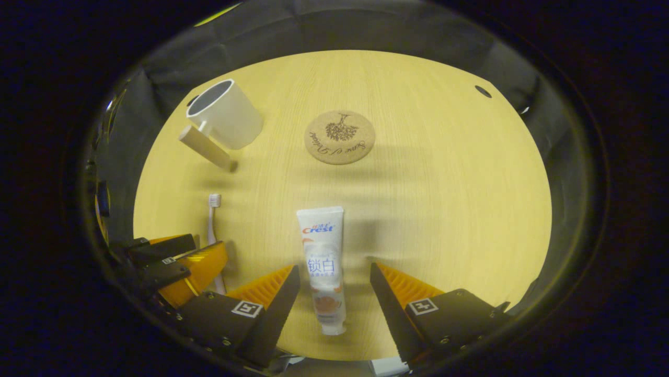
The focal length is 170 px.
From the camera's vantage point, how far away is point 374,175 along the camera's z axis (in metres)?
0.197

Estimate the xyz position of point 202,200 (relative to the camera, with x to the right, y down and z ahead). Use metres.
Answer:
(-0.217, 0.015, 0.211)

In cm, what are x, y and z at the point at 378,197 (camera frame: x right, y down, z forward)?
(5.0, 0.6, 18.9)

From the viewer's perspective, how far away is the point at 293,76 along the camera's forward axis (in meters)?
0.287

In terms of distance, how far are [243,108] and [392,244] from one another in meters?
0.266

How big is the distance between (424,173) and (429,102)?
169mm

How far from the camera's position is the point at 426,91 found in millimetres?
235

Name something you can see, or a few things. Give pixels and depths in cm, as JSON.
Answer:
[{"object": "round cork coaster", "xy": [339, 137], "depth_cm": 21.4}, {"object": "round wooden desktop", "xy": [443, 198], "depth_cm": 17.9}, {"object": "white toothpaste tube", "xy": [323, 265], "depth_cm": 15.4}, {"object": "toothbrush", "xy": [211, 228], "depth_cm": 19.1}, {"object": "cup", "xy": [225, 114], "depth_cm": 15.0}]

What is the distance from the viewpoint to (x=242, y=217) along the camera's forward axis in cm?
19.8

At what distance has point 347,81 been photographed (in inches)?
10.19

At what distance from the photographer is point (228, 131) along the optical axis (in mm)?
176

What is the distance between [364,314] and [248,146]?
1.025ft

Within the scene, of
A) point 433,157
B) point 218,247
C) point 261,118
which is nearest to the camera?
point 218,247

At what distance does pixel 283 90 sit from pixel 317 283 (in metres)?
0.371

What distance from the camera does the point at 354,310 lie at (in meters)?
0.154

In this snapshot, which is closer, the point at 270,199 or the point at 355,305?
the point at 355,305

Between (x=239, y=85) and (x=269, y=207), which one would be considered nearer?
(x=269, y=207)

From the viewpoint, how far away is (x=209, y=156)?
0.153 metres
